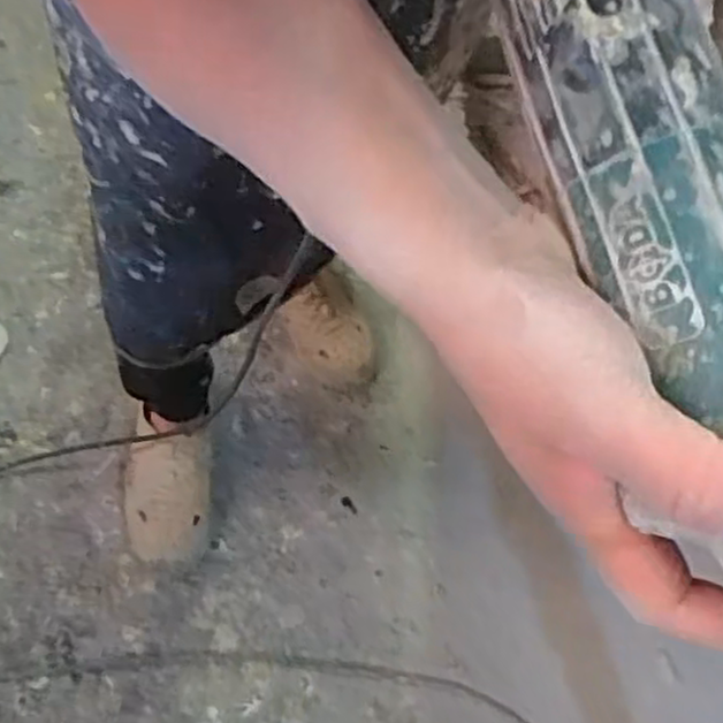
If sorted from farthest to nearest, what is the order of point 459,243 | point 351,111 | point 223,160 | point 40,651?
point 40,651 > point 223,160 > point 351,111 > point 459,243

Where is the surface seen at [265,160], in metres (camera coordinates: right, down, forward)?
(-0.036, -0.073, 0.304)

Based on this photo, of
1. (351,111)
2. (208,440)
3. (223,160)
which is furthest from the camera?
(208,440)

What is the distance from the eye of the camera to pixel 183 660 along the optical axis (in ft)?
3.30

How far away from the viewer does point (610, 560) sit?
10.83 inches

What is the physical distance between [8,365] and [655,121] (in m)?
1.09

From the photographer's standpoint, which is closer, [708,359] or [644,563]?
[708,359]

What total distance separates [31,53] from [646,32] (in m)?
1.45

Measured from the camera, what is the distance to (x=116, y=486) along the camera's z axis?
109.8 cm

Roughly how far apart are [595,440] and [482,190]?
0.318ft

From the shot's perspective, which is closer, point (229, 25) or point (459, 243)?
point (459, 243)

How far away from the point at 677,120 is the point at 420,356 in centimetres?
93.6

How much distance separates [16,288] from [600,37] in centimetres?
113.8

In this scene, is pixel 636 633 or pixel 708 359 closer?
pixel 708 359

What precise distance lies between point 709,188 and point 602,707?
92.2cm

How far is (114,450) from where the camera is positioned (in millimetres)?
1121

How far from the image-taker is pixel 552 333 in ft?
0.81

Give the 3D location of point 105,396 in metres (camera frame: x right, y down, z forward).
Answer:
(-0.359, 0.048, 1.157)

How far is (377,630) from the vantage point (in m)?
1.05

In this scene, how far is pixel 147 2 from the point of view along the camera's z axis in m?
0.31

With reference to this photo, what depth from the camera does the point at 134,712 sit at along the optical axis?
96.8 cm

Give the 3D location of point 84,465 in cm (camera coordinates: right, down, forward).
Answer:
(-37.3, 13.9, 111.1)

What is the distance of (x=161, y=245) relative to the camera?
73.8cm
